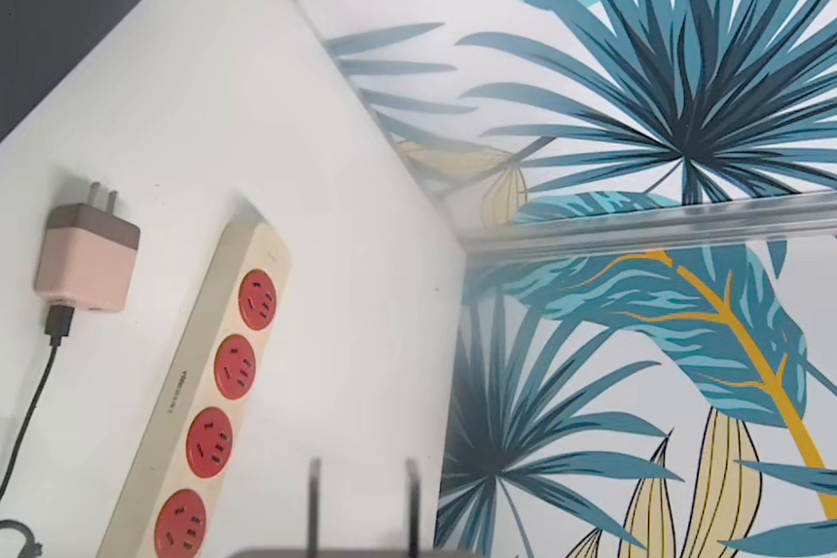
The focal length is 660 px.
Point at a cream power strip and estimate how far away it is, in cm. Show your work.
Pixel: (192, 438)
Edges: (145, 430), (229, 462)
Apparent size = sqrt((229 - 145)^2 + (462 - 430)^2) = 90 px
Real size ≈ 5.1 cm
Distance from the camera = focal length * real size / apparent size = 660 * 5.1 / 90 = 37.4 cm
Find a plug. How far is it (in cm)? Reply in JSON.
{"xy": [88, 255], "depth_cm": 32.5}
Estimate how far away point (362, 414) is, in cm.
59.0
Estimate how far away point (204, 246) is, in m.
0.435
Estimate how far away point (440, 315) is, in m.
0.757
